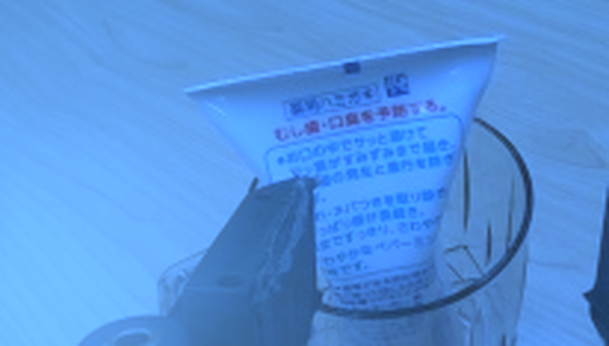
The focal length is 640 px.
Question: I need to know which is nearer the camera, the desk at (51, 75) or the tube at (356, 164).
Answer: the tube

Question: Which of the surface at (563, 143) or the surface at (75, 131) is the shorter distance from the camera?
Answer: the surface at (563, 143)

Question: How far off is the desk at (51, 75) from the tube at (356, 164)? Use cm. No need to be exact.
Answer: 36 cm

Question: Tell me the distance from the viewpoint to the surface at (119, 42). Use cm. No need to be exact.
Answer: 46 cm

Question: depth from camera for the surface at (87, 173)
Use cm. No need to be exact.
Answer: 37 cm

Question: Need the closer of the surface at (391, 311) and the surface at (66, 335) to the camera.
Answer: the surface at (391, 311)

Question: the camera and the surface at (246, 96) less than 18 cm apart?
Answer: yep

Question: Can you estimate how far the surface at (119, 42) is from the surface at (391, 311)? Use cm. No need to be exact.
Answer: 37 cm

